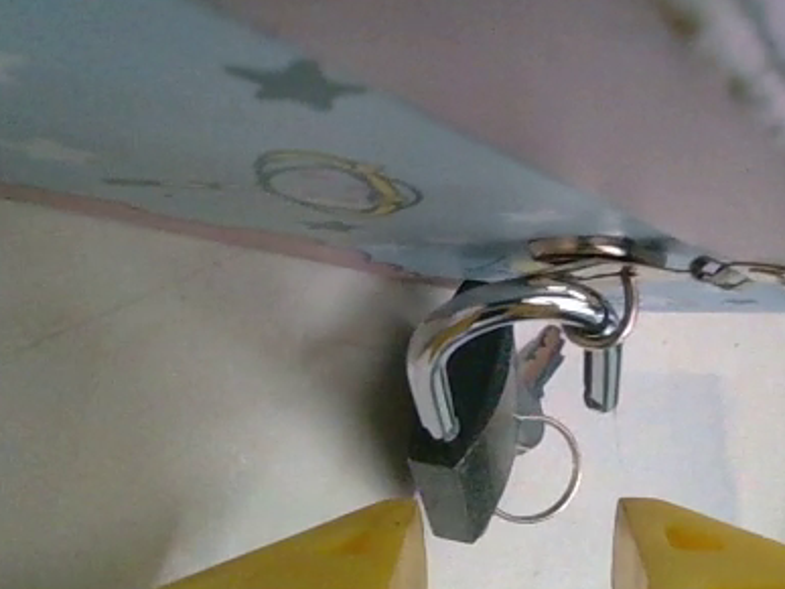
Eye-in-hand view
Compute the distance along the gripper's forward axis from the finger tips to the small dark padlock.
Answer: 1.7cm
If I wanted my jaws lined up with the small dark padlock, how far would I slide sideways?
Answer: 0.8cm to the left
